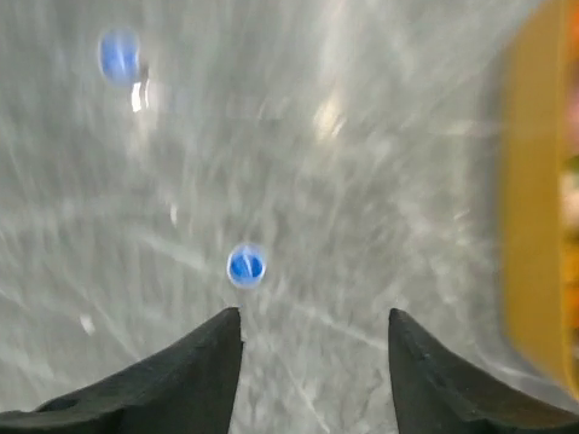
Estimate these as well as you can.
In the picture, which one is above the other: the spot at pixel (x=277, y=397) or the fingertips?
The fingertips.
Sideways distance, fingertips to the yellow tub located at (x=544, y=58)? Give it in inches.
Right: 5.5 inches.
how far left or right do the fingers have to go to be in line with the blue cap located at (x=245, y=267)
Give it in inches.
Left: 2.4 inches.
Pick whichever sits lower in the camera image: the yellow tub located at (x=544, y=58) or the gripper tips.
The gripper tips.
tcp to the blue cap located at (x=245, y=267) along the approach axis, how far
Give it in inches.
Approximately 6.0 inches.
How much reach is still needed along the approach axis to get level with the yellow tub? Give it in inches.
Approximately 8.3 inches.
